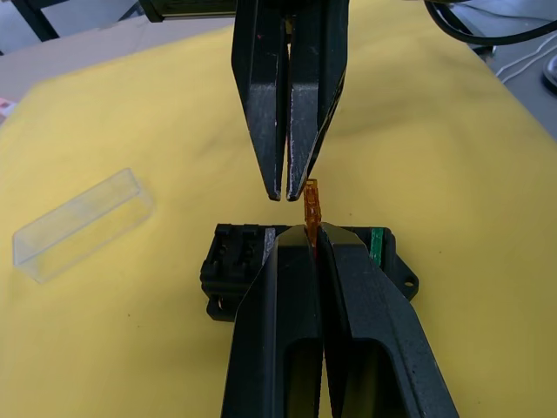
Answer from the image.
Of point (165, 13) and point (322, 112), which is a longer way from the camera?
=> Point (165, 13).
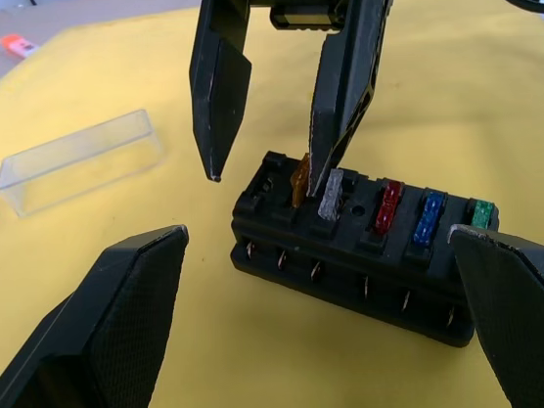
Of point (277, 198) and point (153, 280), which is a longer way from the camera?
=> Point (277, 198).
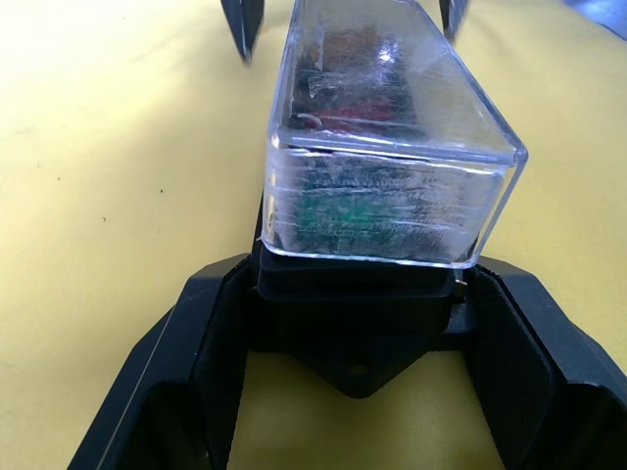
Of point (303, 359) and point (156, 391), which is a longer way from the camera?
=> Point (303, 359).
